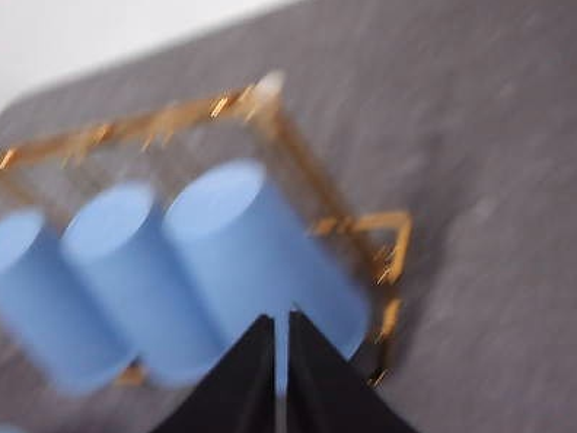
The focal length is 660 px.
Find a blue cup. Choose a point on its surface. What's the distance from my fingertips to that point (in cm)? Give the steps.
Where the fingertips would meet: at (283, 336), depth ≈ 12.3 cm
Blue cup: at (115, 247), depth ≈ 34.5 cm
Ahead = object depth − fingertip depth = 34.5 − 12.3 = 22.2 cm
Right of the fingertips ≈ -8.6 cm
Down from the fingertips ≈ 0.6 cm
Total distance = √(ahead² + right² + down²) = √(22.2² + (-8.6)² + 0.6²) = 23.8 cm
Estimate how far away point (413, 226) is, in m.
0.445
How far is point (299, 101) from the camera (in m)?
0.630
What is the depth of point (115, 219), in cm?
36.1
